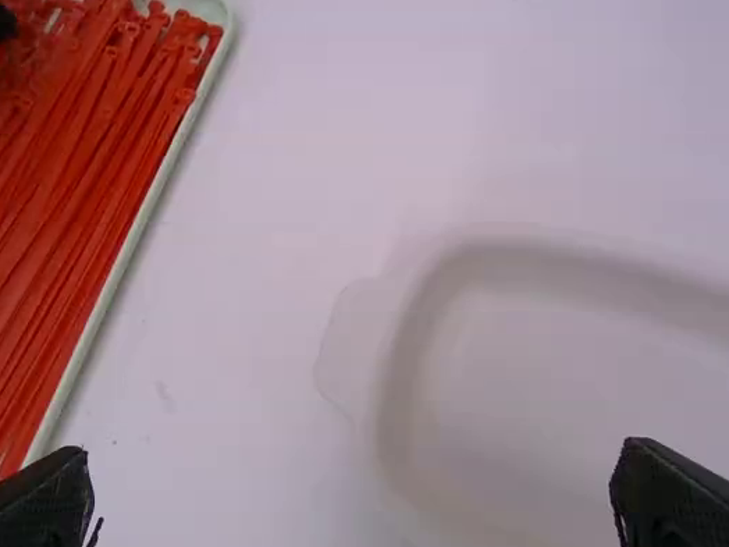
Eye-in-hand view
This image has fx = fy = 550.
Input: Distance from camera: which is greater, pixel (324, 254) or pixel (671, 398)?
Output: pixel (324, 254)
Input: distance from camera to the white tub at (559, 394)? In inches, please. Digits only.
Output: 10.0
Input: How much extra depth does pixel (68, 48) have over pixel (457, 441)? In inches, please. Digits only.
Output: 3.8
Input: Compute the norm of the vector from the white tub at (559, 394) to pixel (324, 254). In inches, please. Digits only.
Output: 5.4
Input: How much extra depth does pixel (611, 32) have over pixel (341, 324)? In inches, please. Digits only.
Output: 3.5
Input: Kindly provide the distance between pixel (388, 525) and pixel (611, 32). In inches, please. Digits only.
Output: 11.8
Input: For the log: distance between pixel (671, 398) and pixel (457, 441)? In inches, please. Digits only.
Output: 3.9
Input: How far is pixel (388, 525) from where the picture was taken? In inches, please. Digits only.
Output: 9.7
